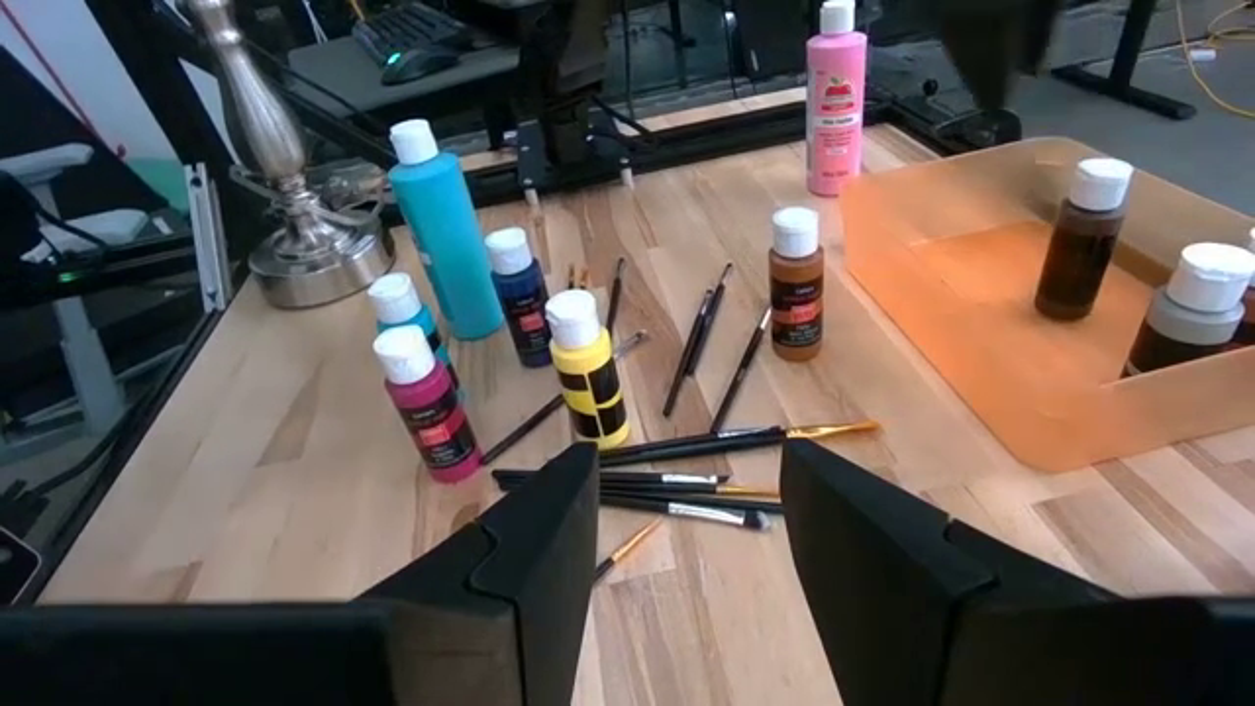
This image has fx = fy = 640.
To move the yellow bottle @ [581, 350] onto the spot of the white cap @ [1104, 175] by the shortest path, which way does it go in the image, left or right? -> right
Were the two exactly the same model, which would appear tinier in this gripper's view, the white cap @ [1104, 175] or the pink-red bottle @ [838, 46]? -> the pink-red bottle
To back away from the pink-red bottle @ [838, 46], should the gripper move toward the left or right side of the image? -> left
Reading the image line by line, starting at the top like a page of text, which of the yellow bottle @ [581, 350] or the pink-red bottle @ [838, 46] comes later? -> the yellow bottle
If a depth cutoff kept only the closer of the yellow bottle @ [581, 350] and the pink-red bottle @ [838, 46], would the yellow bottle @ [581, 350] be cut out? -> no
If the arm picks up the brown bottle @ [795, 255] and sets it down on the white cap @ [1104, 175], is its sideways motion in the image rightward? -> yes
